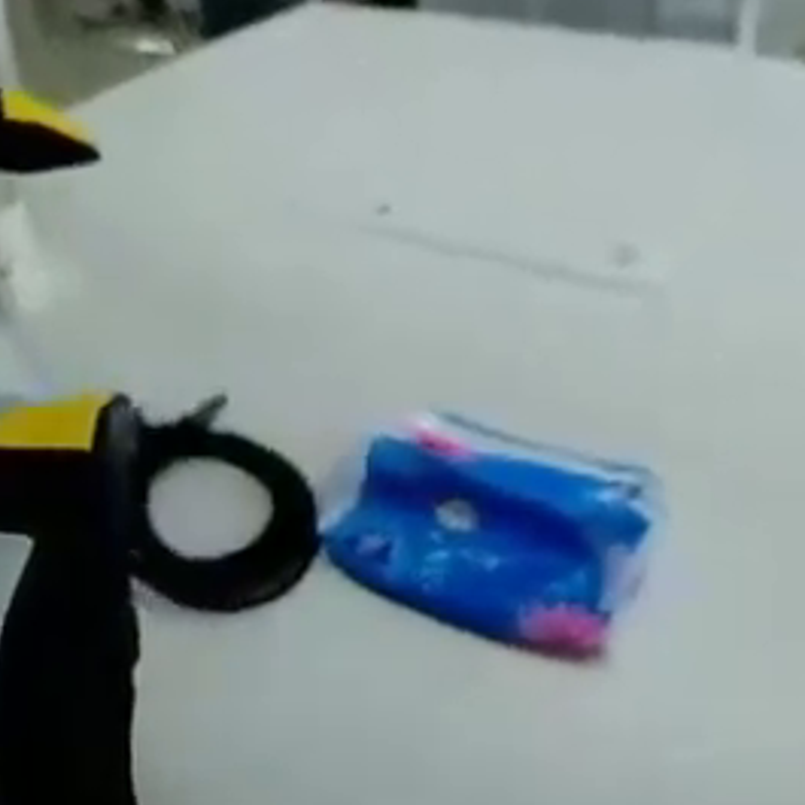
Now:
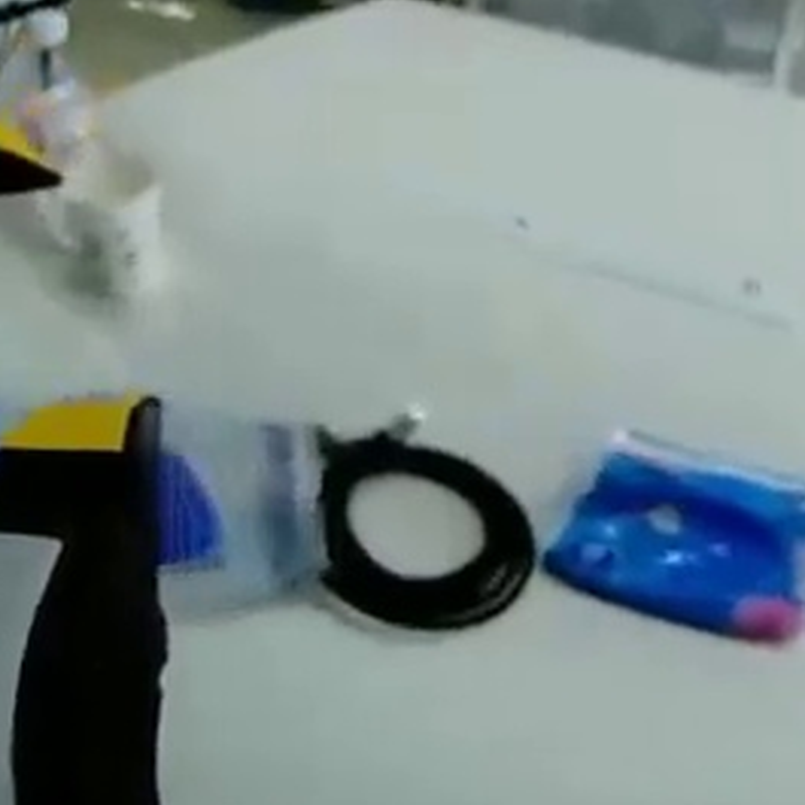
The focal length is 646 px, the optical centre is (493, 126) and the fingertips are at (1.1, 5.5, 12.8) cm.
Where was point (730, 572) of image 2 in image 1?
[519, 574]
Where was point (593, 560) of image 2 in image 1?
[370, 552]
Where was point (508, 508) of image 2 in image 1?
[300, 494]
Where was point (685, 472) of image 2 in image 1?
[475, 461]
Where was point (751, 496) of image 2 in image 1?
[559, 490]
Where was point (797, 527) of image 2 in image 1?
[611, 525]
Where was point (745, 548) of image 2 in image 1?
[547, 548]
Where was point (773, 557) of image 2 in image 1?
[579, 559]
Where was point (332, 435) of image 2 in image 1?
[145, 420]
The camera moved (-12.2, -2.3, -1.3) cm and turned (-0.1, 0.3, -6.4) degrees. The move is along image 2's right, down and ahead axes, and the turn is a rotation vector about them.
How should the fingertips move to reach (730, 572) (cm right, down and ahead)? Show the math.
Same point in image 1: (519, 574)
Lens distortion: too large to triangulate
Depth ≈ 23.8 cm
Right of the camera ≈ 11.3 cm
Down from the camera ≈ 21.3 cm
Offset = (right, down, depth) - fingertips = (11.3, 21.3, 23.8) - (1.1, 5.5, 12.8) = (10.2, 15.8, 11.0) cm
Between the fingers? no
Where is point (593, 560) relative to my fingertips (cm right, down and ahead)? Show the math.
Same point in image 1: (370, 552)
Lens distortion: too large to triangulate
Depth ≈ 24.9 cm
Right of the camera ≈ 4.7 cm
Down from the camera ≈ 20.3 cm
Offset = (right, down, depth) - fingertips = (4.7, 20.3, 24.9) - (1.1, 5.5, 12.8) = (3.6, 14.8, 12.1) cm
Between the fingers? no
